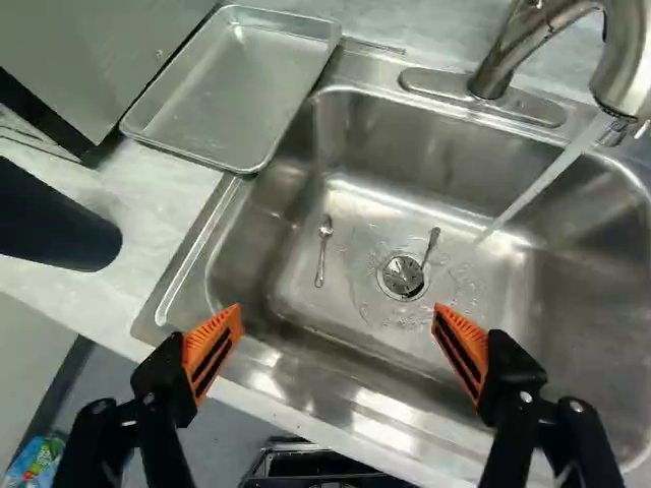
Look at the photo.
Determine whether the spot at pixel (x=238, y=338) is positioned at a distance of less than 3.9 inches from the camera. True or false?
False.
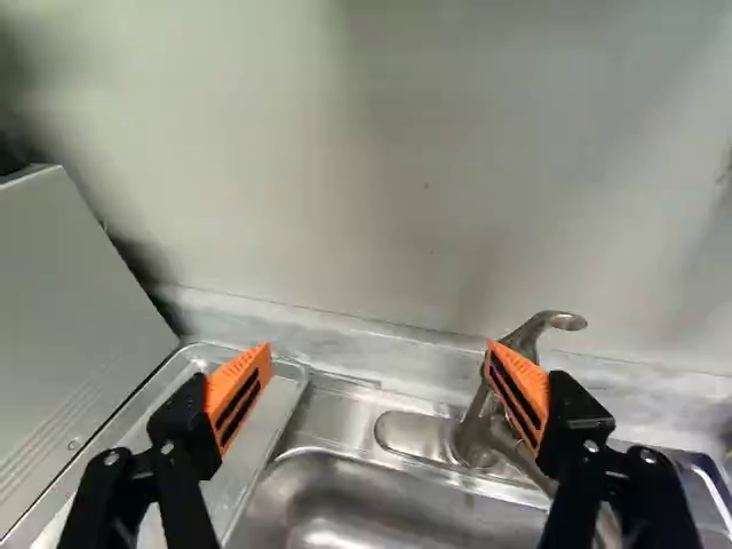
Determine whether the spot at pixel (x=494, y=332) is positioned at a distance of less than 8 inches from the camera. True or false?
False.
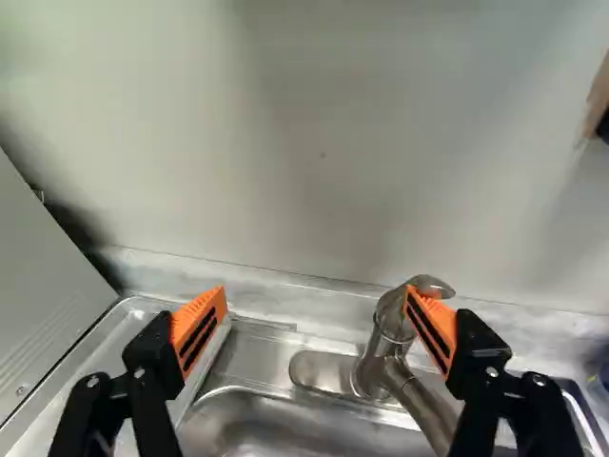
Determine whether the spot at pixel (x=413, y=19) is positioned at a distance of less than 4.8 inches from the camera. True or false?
False.
